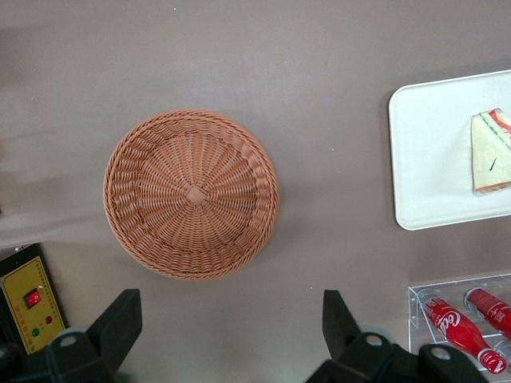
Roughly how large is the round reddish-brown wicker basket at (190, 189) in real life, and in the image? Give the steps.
Physical size ~ 28.8 cm
Edges: (104, 180), (277, 208)
Size in pixels = sqrt((277 - 104)**2 + (208 - 180)**2) = 175 px
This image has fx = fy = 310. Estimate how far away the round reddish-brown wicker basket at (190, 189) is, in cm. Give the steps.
Depth = focal length * physical size / size in pixels = 310 * 28.8 / 175 = 51.0 cm
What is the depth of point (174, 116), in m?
0.489
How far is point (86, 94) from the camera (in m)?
0.529
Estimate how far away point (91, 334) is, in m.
0.113
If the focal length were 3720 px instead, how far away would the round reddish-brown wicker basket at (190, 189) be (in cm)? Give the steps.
Depth = focal length * physical size / size in pixels = 3720 * 28.8 / 175 = 612.2 cm
